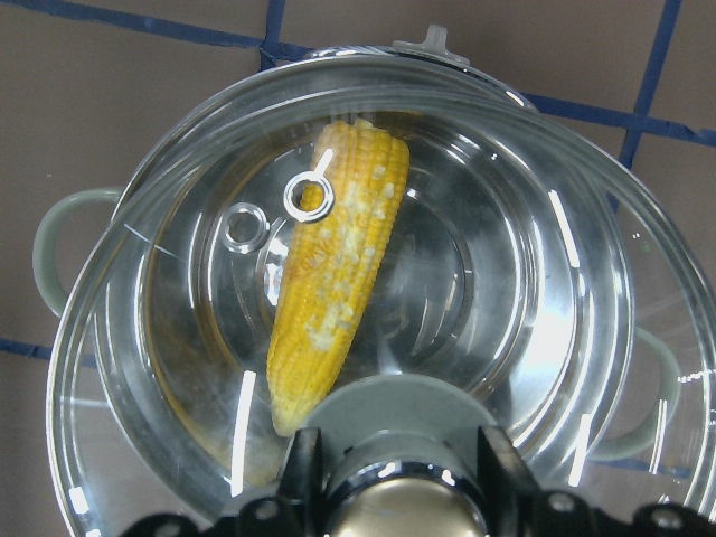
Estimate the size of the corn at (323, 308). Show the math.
Actual span ≈ 17.0 cm
Opposite edges: (292, 432), (370, 125)
Span in the image = √((370 − 292)² + (432 − 125)²) = 317 px
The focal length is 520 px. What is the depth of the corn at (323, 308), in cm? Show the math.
Depth = focal length × actual span / span in the image = 520 × 17.0 / 317 = 27.9 cm
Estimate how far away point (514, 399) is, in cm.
27.9
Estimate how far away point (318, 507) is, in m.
0.135
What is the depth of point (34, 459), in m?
0.401
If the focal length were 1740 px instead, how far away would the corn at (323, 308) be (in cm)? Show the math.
Depth = focal length × actual span / span in the image = 1740 × 17.0 / 317 = 93.3 cm
